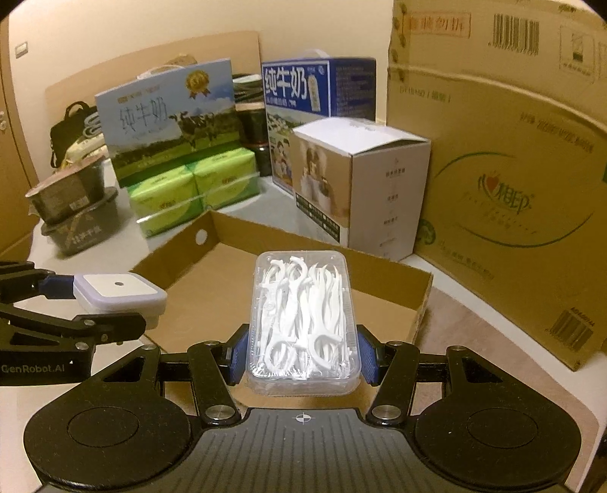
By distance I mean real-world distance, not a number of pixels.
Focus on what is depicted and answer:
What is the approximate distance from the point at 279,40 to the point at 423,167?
1.483 m

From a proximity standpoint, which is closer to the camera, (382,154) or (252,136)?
(382,154)

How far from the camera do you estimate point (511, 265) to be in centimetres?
27.5

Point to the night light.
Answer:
[120,294]

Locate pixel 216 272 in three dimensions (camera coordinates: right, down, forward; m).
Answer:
(-0.127, 0.014, 0.404)

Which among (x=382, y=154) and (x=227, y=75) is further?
(x=227, y=75)

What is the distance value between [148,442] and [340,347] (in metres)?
0.091

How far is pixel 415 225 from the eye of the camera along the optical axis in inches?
14.93

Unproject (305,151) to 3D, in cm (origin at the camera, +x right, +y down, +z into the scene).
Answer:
(0.2, -13.3, 32.4)

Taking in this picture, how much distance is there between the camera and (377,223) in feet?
1.084

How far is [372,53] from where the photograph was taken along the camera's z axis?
2.830ft

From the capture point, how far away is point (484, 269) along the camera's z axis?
315 millimetres

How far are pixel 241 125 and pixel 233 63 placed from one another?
4.120 feet

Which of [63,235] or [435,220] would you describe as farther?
[63,235]

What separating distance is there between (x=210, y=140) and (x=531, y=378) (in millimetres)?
658

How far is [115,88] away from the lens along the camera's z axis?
1.138 ft

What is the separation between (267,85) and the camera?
46.4cm

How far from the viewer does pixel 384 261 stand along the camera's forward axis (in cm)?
30.9

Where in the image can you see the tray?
(421,300)
